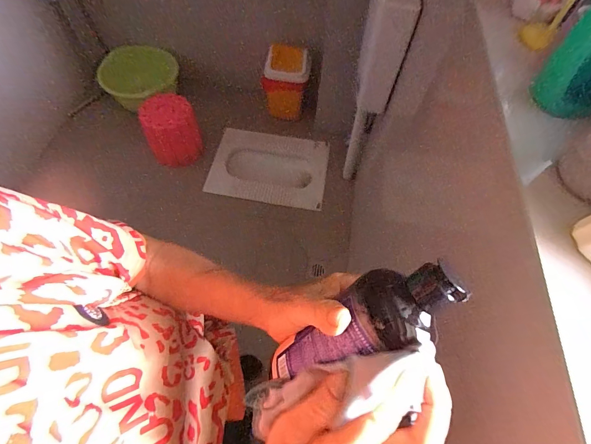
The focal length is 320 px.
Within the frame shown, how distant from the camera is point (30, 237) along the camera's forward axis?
233mm

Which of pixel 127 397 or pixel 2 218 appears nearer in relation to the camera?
pixel 2 218

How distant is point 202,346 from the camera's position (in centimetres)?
38.7

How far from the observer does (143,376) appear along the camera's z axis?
281 millimetres

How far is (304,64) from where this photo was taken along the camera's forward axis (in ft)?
4.530

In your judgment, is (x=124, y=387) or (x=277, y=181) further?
(x=277, y=181)

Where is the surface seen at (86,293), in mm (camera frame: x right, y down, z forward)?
(-160, 55, 245)

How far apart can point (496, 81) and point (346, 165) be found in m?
1.075

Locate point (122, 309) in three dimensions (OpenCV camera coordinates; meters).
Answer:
(-0.163, 0.083, 0.301)

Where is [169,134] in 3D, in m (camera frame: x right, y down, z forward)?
(-0.637, -0.446, 1.620)

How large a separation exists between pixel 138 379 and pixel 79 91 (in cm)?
194.0

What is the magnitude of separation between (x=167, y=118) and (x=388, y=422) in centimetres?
167.3

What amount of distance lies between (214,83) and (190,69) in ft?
0.490

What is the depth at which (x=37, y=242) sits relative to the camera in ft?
0.776

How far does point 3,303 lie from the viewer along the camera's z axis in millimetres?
196

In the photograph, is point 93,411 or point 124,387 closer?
point 93,411

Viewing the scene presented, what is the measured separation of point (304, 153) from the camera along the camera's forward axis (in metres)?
1.682

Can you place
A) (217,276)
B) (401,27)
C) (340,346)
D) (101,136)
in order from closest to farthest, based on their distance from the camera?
(340,346) → (217,276) → (401,27) → (101,136)

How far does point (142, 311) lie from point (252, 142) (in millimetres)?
1451

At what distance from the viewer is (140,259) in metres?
0.327

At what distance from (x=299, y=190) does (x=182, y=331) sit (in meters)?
1.317

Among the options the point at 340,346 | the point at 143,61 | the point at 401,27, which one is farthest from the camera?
the point at 143,61

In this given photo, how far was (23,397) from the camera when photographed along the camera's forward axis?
18.4cm
